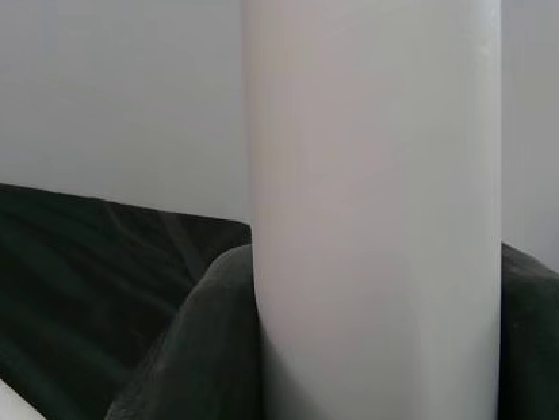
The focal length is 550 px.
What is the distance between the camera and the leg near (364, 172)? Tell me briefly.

0.062 m.

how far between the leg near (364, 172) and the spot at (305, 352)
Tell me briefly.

Somewhere around 0.022 m.

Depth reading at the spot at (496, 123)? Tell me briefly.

Approximately 0.067 m.

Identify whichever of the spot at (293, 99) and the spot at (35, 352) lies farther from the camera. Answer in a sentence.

The spot at (35, 352), it's more distant.

